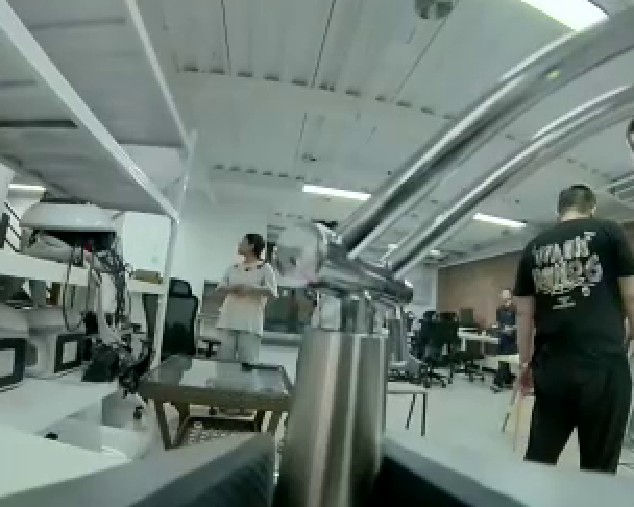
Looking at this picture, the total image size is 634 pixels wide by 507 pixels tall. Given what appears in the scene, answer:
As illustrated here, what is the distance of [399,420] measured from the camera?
2.69 meters

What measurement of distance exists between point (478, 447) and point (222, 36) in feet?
12.04

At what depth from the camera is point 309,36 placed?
6.450 ft

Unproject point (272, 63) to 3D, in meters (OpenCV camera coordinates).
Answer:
(-0.342, -1.491, 2.260)

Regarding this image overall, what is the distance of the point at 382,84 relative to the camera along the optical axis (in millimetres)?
2386

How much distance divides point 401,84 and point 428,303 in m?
3.90

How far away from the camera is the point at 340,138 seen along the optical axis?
3.27m

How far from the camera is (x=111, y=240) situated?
3.284ft

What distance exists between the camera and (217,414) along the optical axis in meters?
1.55

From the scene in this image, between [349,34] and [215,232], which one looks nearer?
[349,34]

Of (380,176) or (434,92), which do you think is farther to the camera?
(380,176)

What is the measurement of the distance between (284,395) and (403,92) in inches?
97.42

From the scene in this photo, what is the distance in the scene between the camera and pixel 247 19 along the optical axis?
5.994 feet

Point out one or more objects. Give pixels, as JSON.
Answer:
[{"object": "upright lamp post", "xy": [328, 368]}]

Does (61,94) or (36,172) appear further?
(36,172)

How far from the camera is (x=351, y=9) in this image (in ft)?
5.62

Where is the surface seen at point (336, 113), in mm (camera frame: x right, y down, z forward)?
(172, -1203, 2591)

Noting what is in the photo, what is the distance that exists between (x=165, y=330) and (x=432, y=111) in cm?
298.8
